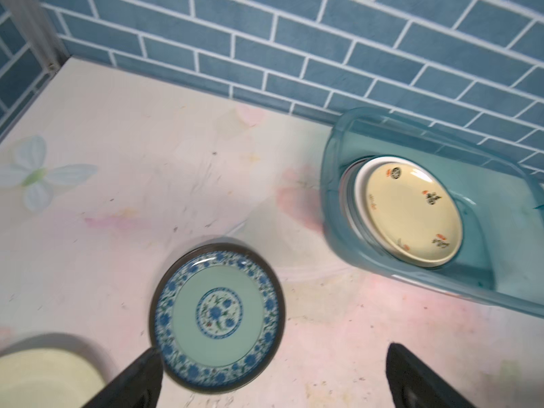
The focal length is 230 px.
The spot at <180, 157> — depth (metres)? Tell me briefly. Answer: 0.363 m, roughly.
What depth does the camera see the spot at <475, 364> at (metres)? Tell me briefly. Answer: Close to 0.300 m.
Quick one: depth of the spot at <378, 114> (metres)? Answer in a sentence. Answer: It's roughly 0.459 m from the lens.
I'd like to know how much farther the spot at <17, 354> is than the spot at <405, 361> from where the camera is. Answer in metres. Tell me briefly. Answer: Approximately 0.141 m.
